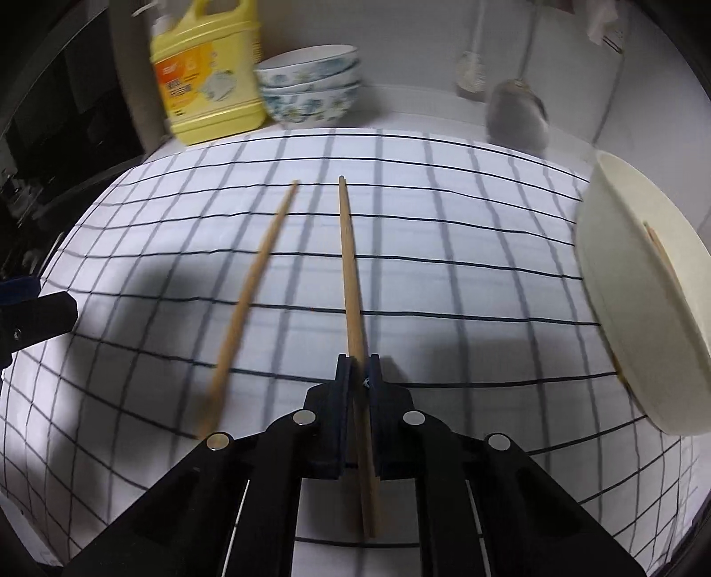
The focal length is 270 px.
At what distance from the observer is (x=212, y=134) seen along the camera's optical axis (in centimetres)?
27.2

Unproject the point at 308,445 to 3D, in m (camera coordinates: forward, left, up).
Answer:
(0.069, 0.014, -0.041)

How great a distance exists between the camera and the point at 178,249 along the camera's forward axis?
0.17 metres

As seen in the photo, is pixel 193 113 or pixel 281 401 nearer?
pixel 281 401

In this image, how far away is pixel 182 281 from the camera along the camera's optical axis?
15.5cm

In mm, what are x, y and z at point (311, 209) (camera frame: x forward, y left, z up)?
(189, 33, 68)

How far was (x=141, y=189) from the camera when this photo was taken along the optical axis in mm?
219

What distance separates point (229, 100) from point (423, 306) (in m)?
0.32

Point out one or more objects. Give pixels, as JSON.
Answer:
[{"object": "cream bowl", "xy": [644, 289]}]

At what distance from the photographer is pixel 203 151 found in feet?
0.78

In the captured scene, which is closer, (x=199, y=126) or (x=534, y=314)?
(x=534, y=314)

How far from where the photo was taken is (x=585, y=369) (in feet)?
0.41

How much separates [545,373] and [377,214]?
0.498 ft

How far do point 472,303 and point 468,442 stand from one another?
0.09 m

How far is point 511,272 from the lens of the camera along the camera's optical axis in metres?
0.16

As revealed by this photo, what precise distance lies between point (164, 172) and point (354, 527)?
35.6 cm

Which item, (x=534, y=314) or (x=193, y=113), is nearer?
(x=534, y=314)

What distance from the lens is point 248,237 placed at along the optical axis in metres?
0.17
